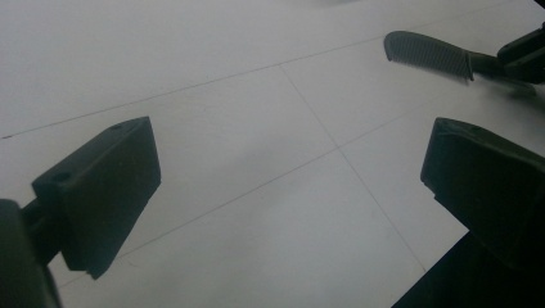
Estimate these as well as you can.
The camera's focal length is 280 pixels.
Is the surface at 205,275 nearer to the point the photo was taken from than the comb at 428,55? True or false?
True.
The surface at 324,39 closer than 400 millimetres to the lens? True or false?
True.
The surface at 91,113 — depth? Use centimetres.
18.0 centimetres.
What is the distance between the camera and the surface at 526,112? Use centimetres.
32.6 centimetres.
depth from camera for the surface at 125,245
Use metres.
0.151 metres.
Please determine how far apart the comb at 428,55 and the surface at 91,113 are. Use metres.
0.343 metres.
